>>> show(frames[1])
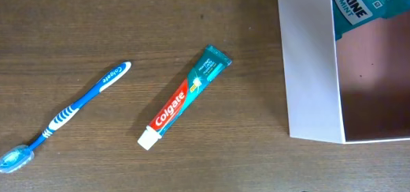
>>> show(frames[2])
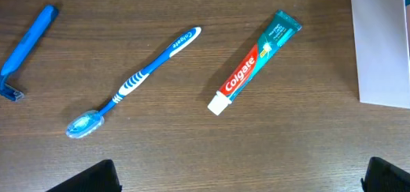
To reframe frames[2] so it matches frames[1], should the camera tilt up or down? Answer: Up.
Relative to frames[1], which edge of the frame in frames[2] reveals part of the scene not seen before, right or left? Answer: Left.
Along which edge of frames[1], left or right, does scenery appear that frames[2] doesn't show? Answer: Right.
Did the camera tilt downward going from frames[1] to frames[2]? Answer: Yes.
